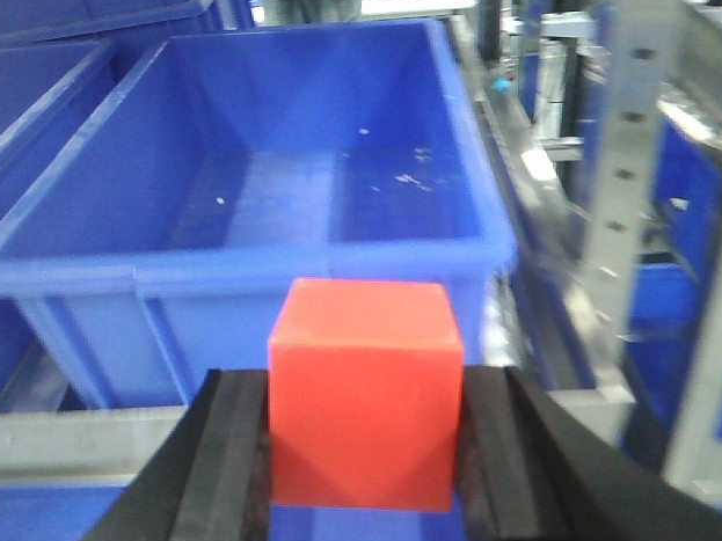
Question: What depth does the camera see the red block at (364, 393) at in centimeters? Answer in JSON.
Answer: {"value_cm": 10.1}

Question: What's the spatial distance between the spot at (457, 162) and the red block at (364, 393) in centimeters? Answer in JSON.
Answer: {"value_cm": 40.8}

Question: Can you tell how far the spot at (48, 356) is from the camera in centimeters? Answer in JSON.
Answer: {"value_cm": 51.2}

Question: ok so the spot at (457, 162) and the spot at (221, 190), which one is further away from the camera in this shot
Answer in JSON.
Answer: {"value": "spot at (221, 190)"}

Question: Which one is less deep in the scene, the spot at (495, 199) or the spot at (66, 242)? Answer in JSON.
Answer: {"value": "spot at (495, 199)"}

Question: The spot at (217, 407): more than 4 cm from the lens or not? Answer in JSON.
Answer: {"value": true}

